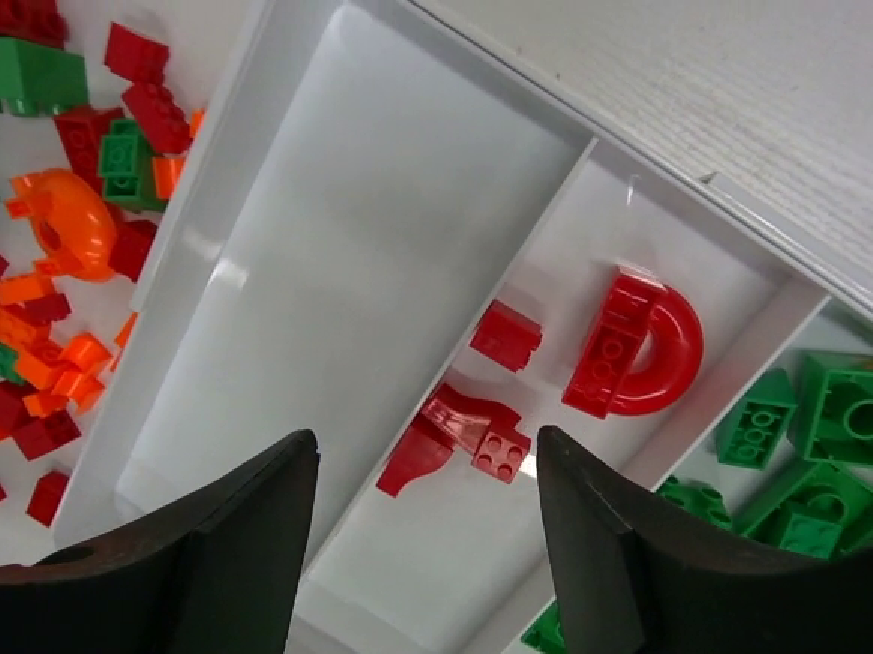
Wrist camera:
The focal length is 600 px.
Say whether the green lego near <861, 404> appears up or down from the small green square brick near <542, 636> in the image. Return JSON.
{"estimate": "up"}
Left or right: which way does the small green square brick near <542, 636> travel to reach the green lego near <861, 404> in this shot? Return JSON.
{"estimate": "right"}
